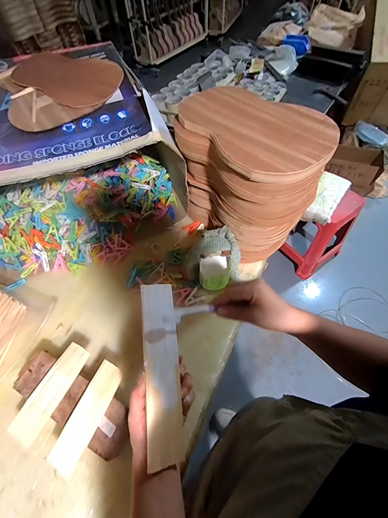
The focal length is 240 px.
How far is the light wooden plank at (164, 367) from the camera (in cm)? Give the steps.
Edges: (158, 284), (166, 468)
Physical span ≈ 27.3 cm
Apparent span = √((166 - 158)² + (468 - 284)²) = 184 px
Distance from the camera = focal length × physical span / apparent span = 240 × 27.3 / 184 = 35.6 cm
